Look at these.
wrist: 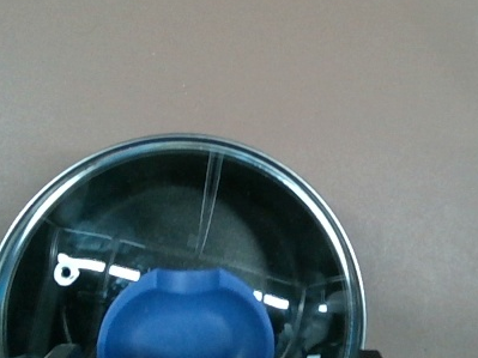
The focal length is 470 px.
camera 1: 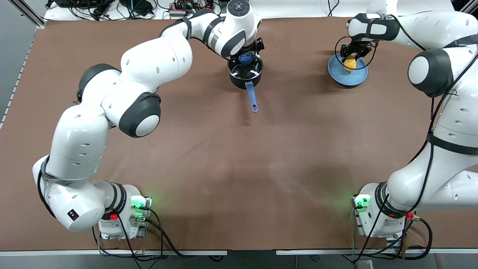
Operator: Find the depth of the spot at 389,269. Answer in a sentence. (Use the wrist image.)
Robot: Measured from the camera, the spot at 389,269 is 31.1 centimetres away.
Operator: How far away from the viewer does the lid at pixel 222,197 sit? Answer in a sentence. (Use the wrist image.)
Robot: Relative to the camera, the lid at pixel 222,197 sits at a depth of 28.7 centimetres.
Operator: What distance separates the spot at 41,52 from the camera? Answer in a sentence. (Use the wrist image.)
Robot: The camera's distance to the spot at 41,52 comes out to 30.1 centimetres.
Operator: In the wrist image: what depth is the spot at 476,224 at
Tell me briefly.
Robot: The spot at 476,224 is at a depth of 32.2 centimetres.
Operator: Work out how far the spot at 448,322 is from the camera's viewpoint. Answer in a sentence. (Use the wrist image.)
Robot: The camera is separated from the spot at 448,322 by 31.2 centimetres.
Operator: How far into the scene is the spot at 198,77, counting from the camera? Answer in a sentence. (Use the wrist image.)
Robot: From the lens, the spot at 198,77 is about 31.1 centimetres away.
